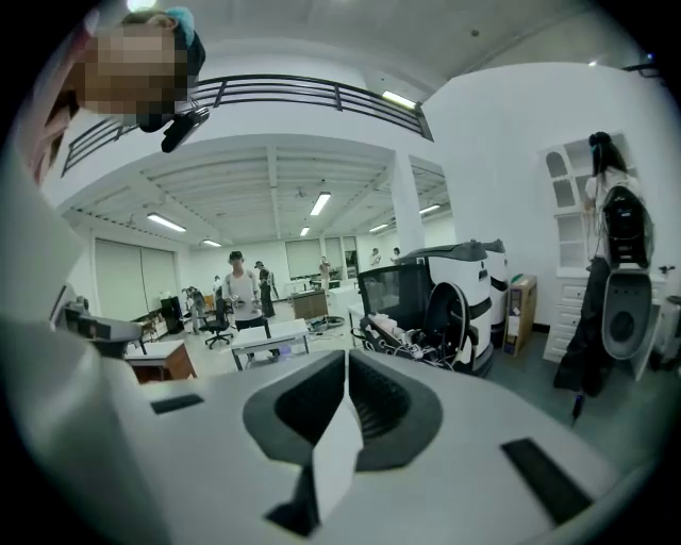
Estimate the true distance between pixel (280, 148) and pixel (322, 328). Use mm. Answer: 3139
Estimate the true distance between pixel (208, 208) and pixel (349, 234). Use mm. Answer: 3976
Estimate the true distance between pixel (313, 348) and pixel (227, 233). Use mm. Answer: 4485
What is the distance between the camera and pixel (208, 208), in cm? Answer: 257.8
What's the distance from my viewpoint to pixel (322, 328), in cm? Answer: 314.7
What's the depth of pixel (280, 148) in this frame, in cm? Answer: 165.9
